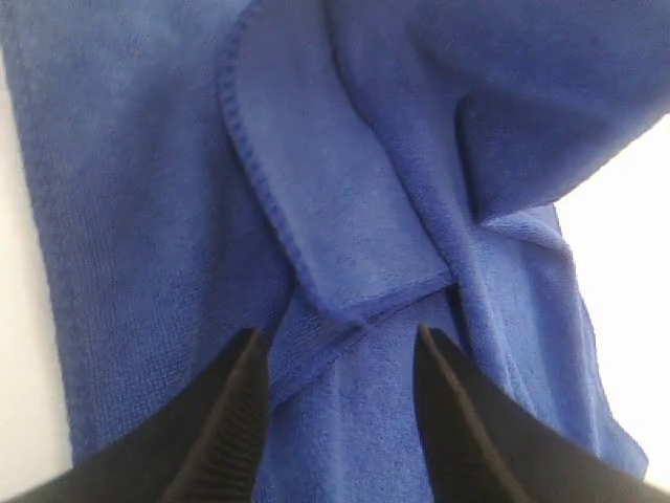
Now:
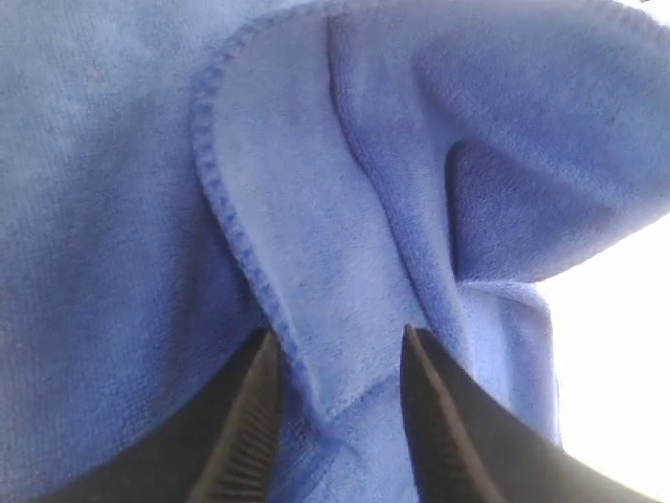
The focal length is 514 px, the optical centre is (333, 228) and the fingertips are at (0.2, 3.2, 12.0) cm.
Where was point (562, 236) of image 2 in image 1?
[566, 157]
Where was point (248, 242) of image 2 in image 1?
[268, 185]
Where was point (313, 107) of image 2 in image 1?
[318, 72]
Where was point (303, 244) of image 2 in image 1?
[316, 184]
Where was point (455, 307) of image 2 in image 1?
[462, 237]
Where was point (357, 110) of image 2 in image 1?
[357, 72]
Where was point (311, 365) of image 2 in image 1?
[326, 273]
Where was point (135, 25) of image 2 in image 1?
[164, 15]
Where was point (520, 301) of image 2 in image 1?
[540, 243]
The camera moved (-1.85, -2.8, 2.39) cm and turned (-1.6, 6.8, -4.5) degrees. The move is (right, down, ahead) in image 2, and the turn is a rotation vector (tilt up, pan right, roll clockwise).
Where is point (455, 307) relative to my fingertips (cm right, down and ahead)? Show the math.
In image 1: (462, 237)
Lens distortion: small
With the camera's turn undone = (462, 237) rotated by (1.6, -6.8, 4.5) degrees = (398, 230)
Parallax in y = 230 − 307 = -77 px
Pixels from centre = 230 − 228 = 2 px
Depth = (focal length × move down − pixels from centre × move ahead) / parallax = (514 × (-2.8) − 2 × 2.39) / (-77) = (-1439.2 − 4.78) / (-77) = -1443.98 / (-77) = 18.8 cm
Right of the camera = (x − centre x) × depth / focal length = (455 − 333) × 18.8 / 514 = 4.5 cm
Down from the camera = (y − centre y) × depth / focal length = (307 − 228) × 18.8 / 514 = 2.9 cm
Offset = (right, down, depth) − fingertips = (4.5, 2.9, 18.8) − (0.2, 3.2, 12.0) = (4.3, -0.3, 6.8) cm
Between the fingers? no
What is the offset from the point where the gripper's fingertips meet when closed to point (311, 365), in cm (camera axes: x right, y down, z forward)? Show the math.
In image 1: (326, 273)
Lens distortion: small
With the camera's turn undone = (326, 273) rotated by (1.6, -6.8, 4.5) degrees = (262, 256)
Parallax in y = 256 − 365 = -109 px
Pixels from centre = 256 − 228 = 28 px
Depth = (focal length × move down − pixels from centre × move ahead) / parallax = (514 × (-2.8) − 28 × 2.39) / (-109) = (-1439.2 − 66.92) / (-109) = -1506.12 / (-109) = 13.8 cm
Right of the camera = (x − centre x) × depth / focal length = (311 − 333) × 13.8 / 514 = -0.6 cm
Down from the camera = (y − centre y) × depth / focal length = (365 − 228) × 13.8 / 514 = 3.7 cm
Offset = (right, down, depth) − fingertips = (-0.6, 3.7, 13.8) − (0.2, 3.2, 12.0) = (-0.8, 0.5, 1.8) cm
Between the fingers? no
